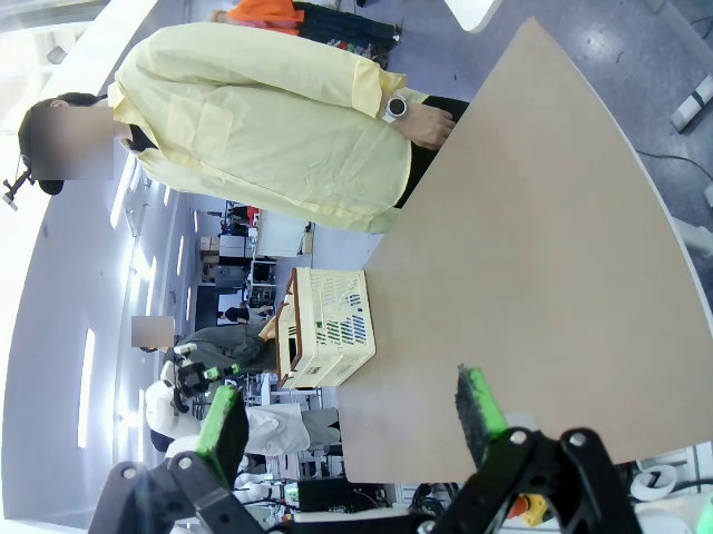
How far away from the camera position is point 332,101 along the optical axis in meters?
0.711

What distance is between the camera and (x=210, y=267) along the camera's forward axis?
5.101 metres

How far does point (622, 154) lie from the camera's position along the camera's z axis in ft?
1.161

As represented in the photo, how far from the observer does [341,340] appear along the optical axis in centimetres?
93.5

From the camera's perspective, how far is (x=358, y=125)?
764mm

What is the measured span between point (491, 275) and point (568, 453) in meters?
0.527

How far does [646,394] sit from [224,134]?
0.778m

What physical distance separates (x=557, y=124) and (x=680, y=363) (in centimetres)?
32.9

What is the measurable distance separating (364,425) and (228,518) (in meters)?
1.059

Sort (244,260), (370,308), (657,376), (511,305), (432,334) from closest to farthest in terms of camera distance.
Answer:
(657,376) → (511,305) → (432,334) → (370,308) → (244,260)

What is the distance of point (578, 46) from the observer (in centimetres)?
108.7

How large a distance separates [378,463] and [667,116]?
48.13 inches

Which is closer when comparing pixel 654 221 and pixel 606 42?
pixel 654 221

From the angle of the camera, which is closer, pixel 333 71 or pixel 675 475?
pixel 675 475

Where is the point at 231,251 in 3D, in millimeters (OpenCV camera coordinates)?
(-1543, -358, 5094)

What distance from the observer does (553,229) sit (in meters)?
0.466

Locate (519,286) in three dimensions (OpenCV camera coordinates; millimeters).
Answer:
(233, 9, 528)

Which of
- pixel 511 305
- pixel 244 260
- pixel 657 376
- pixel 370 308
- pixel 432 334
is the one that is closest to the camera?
pixel 657 376

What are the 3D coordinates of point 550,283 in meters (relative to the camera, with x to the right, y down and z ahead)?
(0.252, 0.004, 0.470)

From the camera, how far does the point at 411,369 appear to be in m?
0.824

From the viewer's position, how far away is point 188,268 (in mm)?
5042

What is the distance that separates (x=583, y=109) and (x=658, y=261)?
0.690ft

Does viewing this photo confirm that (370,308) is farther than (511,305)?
Yes
